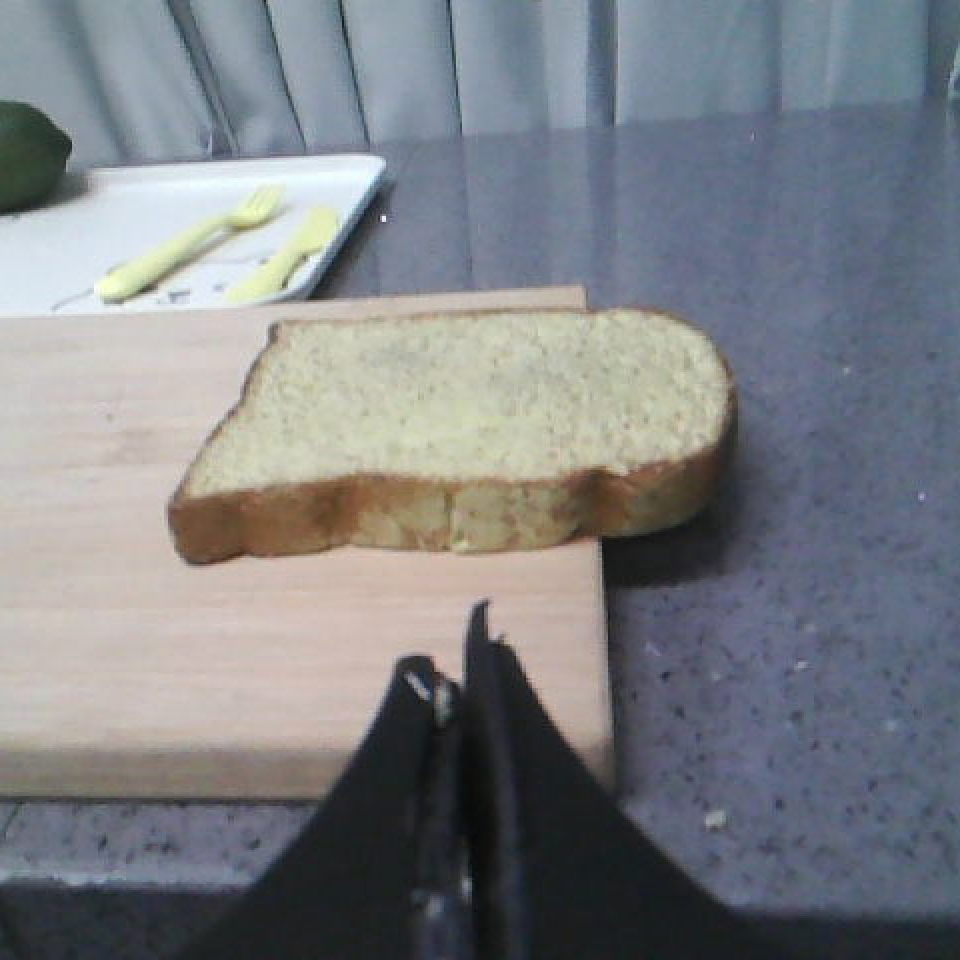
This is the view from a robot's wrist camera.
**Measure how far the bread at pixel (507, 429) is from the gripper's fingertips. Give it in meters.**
0.147 m.

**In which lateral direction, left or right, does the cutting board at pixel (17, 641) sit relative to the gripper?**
Left.

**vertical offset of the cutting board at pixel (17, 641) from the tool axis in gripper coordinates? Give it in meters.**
Down: 0.049 m.

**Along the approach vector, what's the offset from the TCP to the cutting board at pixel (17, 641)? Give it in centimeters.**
10.0 cm.

